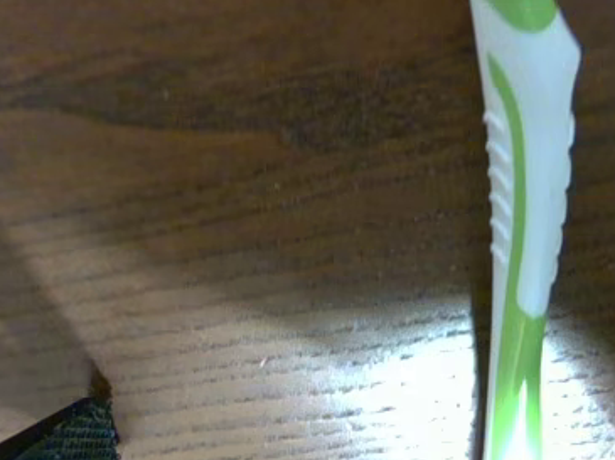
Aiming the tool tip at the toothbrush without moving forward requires 2 centimeters to the right and 6 centimeters up.
